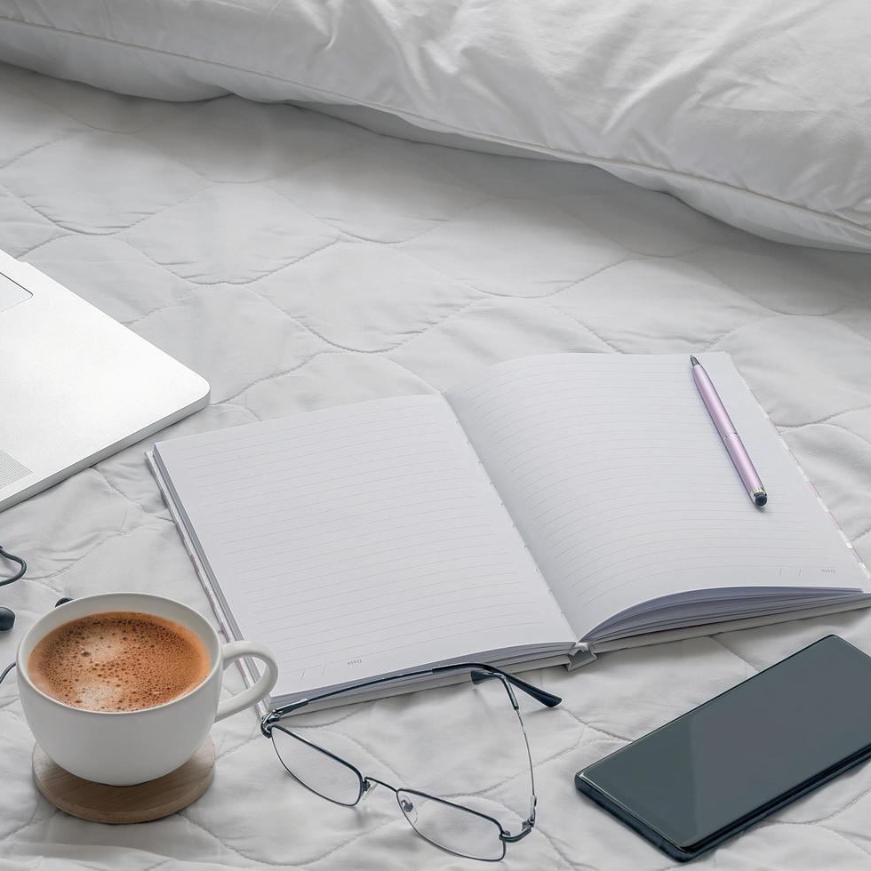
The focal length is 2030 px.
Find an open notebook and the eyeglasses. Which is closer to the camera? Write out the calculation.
Open notebook: at (503, 524), depth ≈ 93.5 cm
Eyeglasses: at (410, 801), depth ≈ 81.9 cm
Compare the depths: 81.9 < 93.5
Closer to the camera: eyeglasses
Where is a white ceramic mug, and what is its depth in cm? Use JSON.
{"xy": [136, 729], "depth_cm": 77.2}
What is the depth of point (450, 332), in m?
1.064
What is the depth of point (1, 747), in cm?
83.1
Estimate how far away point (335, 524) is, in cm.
92.9
